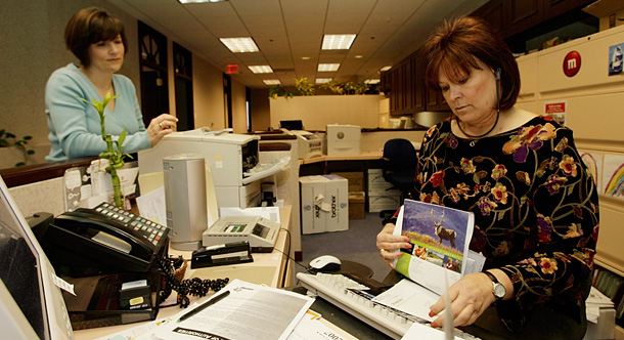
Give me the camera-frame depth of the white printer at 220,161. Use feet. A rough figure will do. 5 ft
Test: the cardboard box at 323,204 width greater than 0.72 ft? Yes
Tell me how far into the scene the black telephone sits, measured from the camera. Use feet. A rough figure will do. 3 ft
